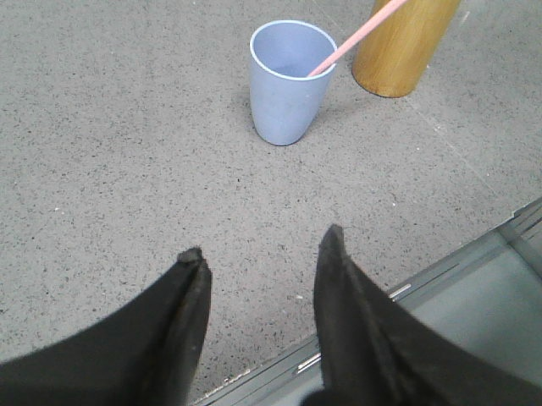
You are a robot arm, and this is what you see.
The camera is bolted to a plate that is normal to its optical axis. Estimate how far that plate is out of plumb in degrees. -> approx. 58 deg
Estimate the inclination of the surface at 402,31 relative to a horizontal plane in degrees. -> approx. 87 deg
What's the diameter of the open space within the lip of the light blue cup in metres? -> approx. 0.073m
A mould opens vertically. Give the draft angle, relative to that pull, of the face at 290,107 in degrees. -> approx. 8 deg
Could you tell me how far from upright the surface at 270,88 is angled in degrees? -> approx. 7 deg
